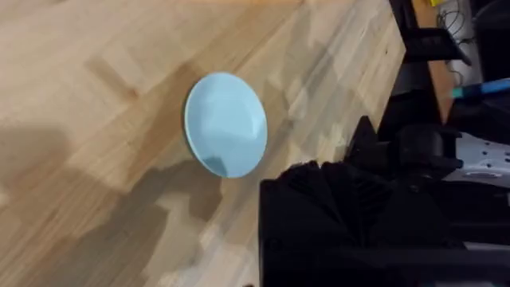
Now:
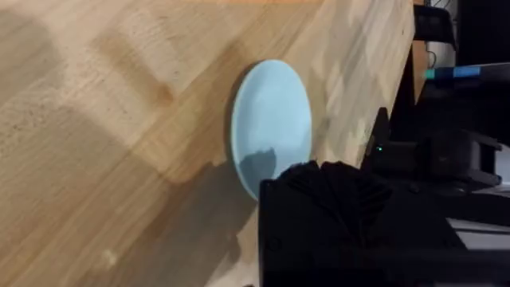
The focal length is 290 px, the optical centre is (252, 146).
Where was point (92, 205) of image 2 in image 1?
[83, 153]
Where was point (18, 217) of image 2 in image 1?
[41, 152]
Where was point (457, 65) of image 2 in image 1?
[484, 81]
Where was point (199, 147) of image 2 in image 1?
[160, 129]
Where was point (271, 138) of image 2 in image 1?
[224, 130]
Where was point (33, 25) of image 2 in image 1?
[53, 55]
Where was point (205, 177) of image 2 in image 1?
[166, 150]
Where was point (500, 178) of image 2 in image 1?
[461, 161]
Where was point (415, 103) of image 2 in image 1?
[443, 123]
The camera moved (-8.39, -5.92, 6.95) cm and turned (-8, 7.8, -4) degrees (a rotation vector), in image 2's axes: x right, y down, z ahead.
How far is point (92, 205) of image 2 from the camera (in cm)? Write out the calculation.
Same point in image 1: (83, 153)
Lens distortion: small
With the camera's turn undone = (83, 153) rotated by (8, -7.8, 4) degrees = (24, 96)
Shift in y = 96 − 205 = -109 px
Pixels from centre = 96 − 146 = -50 px
Depth = (focal length × move down − pixels from centre × move ahead) ÷ shift = (290 × (-5.92) − (-50) × 6.95) ÷ (-109) = (-1716.8 − (-347.5)) ÷ (-109) = -1369.3 ÷ (-109) = 12.6 cm
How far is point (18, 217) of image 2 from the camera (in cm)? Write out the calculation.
Same point in image 1: (41, 152)
Lens distortion: small
With the camera's turn undone = (41, 152) rotated by (8, -7.8, 4) degrees = (-28, 91)
Shift in y = 91 − 217 = -126 px
Pixels from centre = 91 − 146 = -55 px
Depth = (focal length × move down − pixels from centre × move ahead) ÷ shift = (290 × (-5.92) − (-55) × 6.95) ÷ (-126) = (-1716.8 − (-382.25)) ÷ (-126) = -1334.55 ÷ (-126) = 10.6 cm
